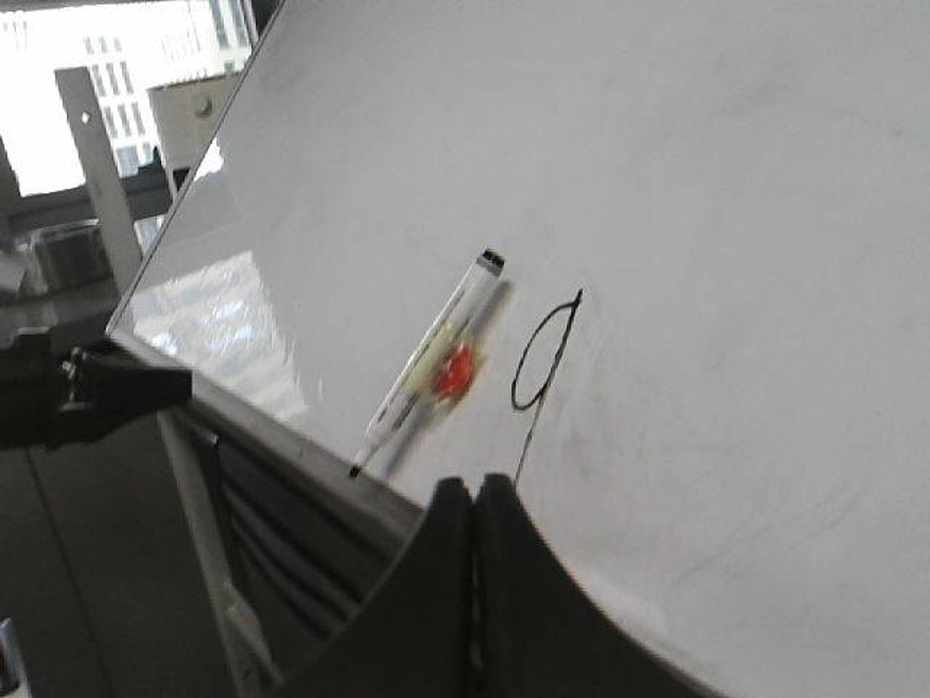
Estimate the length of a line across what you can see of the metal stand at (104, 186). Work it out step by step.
Real span: about 25.4 cm
Edges: (70, 69), (131, 276)
Span in the image = sqrt((131 - 70)^2 + (276 - 69)^2) = 216 px
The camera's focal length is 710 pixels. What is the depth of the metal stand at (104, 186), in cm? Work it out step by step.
Distance from the camera = focal length * real span / span in the image = 710 * 25.4 / 216 = 83.5 cm
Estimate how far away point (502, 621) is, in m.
0.07
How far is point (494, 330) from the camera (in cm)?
38.4
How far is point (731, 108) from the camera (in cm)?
33.8
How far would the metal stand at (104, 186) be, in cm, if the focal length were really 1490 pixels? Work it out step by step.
Distance from the camera = focal length * real span / span in the image = 1490 * 25.4 / 216 = 175.2 cm
